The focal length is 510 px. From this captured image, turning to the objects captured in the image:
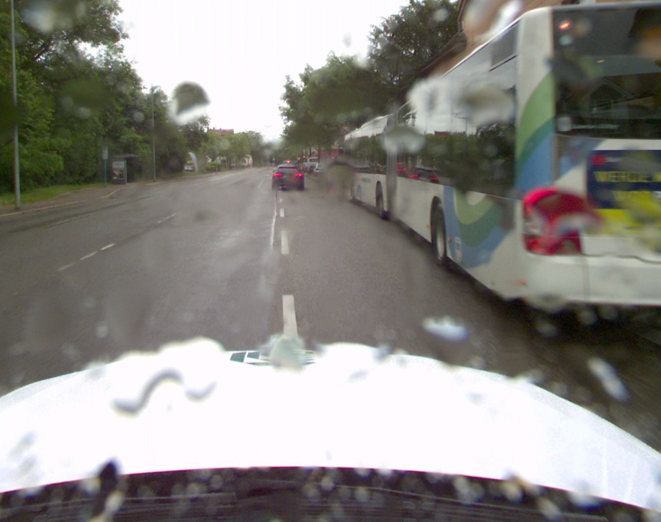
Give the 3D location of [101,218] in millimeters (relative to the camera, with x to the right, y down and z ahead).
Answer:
(-6620, -1153, 13966)

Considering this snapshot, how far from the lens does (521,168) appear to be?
4.22 m

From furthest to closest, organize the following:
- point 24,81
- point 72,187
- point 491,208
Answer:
point 72,187
point 24,81
point 491,208

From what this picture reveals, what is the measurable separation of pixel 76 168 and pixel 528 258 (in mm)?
40460

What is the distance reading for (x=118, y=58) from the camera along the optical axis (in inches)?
1537

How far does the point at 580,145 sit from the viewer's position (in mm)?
4104

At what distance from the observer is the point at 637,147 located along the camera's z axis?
13.4ft

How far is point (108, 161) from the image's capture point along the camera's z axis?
164 feet

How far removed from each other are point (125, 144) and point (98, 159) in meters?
5.79

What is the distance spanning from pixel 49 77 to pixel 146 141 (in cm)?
2171

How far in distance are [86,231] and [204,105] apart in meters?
62.6

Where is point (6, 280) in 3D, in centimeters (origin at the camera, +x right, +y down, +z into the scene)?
(-408, 27, 606)

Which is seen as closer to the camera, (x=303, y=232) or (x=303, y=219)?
(x=303, y=232)

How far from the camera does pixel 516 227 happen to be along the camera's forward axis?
4342mm

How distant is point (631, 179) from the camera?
4134 mm

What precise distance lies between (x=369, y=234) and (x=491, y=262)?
5.74 metres

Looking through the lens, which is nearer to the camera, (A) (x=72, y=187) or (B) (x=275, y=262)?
(B) (x=275, y=262)

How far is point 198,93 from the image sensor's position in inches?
2654

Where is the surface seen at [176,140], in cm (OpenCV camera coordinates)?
(-2025, -1520, 6259)

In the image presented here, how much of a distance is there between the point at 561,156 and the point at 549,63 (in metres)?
0.73

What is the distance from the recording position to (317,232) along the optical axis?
10892 millimetres

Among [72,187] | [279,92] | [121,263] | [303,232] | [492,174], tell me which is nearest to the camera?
[492,174]
